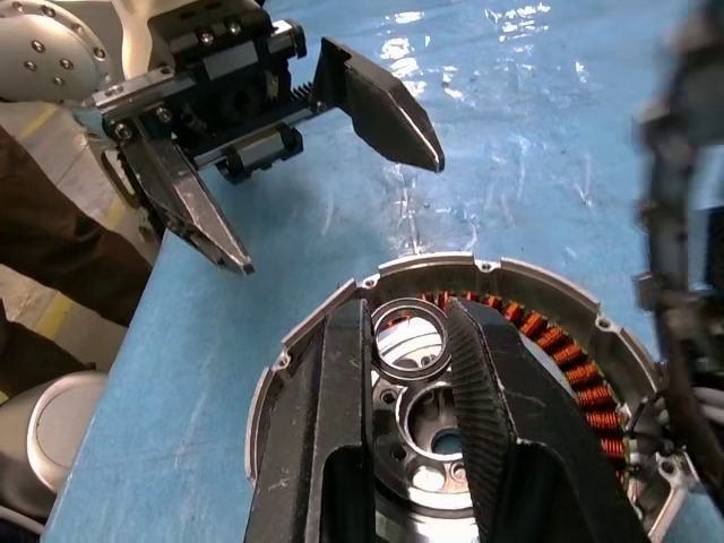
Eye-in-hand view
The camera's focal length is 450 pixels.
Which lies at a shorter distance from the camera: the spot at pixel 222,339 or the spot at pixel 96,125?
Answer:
It's the spot at pixel 96,125.
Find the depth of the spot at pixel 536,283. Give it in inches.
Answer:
Around 4.9 inches.
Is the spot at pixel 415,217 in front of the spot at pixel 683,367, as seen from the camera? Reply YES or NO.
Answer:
NO
